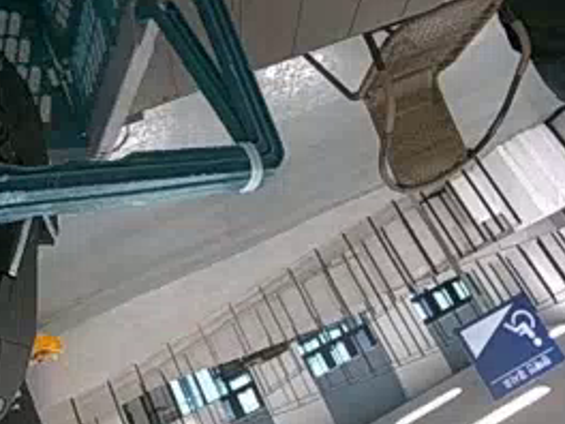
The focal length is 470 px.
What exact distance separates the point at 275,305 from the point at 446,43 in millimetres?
3519

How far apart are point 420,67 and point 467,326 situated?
7.849 ft

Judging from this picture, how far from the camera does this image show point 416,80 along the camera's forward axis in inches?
64.65

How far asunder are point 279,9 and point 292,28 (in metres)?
0.042

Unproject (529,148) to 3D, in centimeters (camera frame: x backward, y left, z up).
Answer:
(-470.2, -245.9, 62.9)

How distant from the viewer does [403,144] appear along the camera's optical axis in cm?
168.4

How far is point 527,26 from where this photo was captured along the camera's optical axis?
1.516m

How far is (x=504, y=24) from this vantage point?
5.174ft

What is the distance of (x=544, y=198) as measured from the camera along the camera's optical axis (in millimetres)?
4521

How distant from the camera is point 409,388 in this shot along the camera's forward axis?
6.909 metres

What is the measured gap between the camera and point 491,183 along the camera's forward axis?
15.132 feet

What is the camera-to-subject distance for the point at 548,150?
474.5 centimetres

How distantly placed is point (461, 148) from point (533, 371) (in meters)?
2.327

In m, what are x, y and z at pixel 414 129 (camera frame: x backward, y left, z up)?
(-1.697, -0.473, 0.297)
